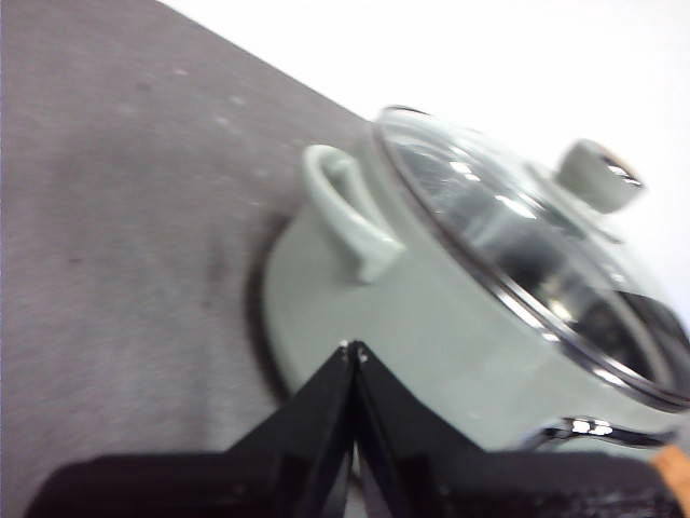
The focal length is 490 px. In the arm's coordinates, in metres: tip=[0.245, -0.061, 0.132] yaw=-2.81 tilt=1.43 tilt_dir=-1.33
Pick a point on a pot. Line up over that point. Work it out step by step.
Pot: at (431, 313)
Spot straight below the gripper: below the image
Offset right in the image ~ 0.046 m
Offset up in the image ~ 0.066 m
Image right, in the arm's axes = (cos(yaw), sin(yaw)) = (cos(-2.81), sin(-2.81)) = (-0.946, -0.326)
Image up, in the arm's axes = (-sin(yaw), cos(yaw)) = (0.326, -0.946)
Move = offset right * image right + offset up * image up = 0.046 * (-0.946, -0.326) + 0.066 * (0.326, -0.946) = (-0.022, -0.077) m
Goal = tip + move = (0.245, -0.061) + (-0.022, -0.077) = (0.223, -0.138) m
Distance to move = sqrt((-0.022)**2 + (-0.077)**2) = 0.080 m
Lined up to begin with (within 0.02 m)? 0.080 >= 0.02, so no
